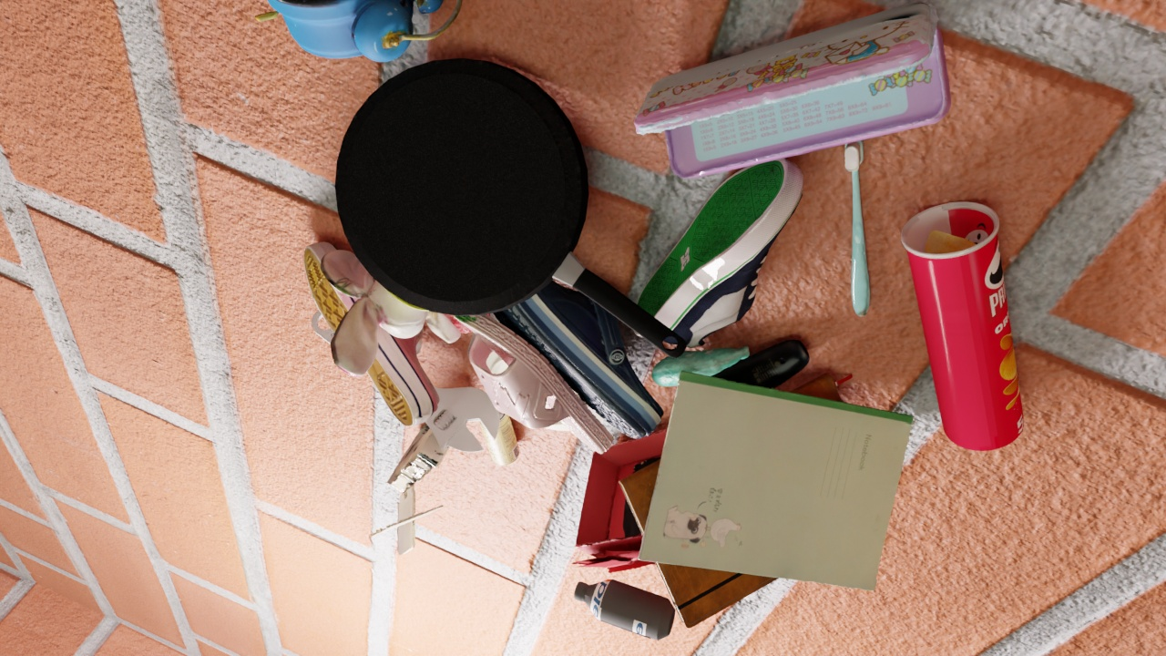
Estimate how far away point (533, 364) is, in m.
0.838
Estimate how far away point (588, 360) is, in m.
0.806
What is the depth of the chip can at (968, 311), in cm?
70.0
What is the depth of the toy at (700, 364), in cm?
82.2
